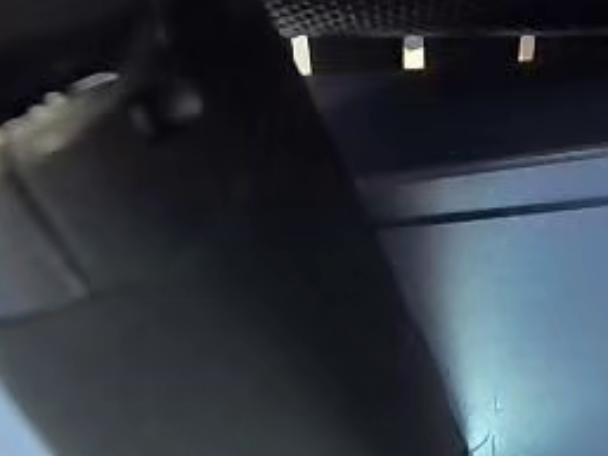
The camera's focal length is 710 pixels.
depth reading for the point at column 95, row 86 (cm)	5.4
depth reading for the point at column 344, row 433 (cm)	6.7
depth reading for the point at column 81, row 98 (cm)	5.3
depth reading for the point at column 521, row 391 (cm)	8.7
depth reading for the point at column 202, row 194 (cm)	5.6
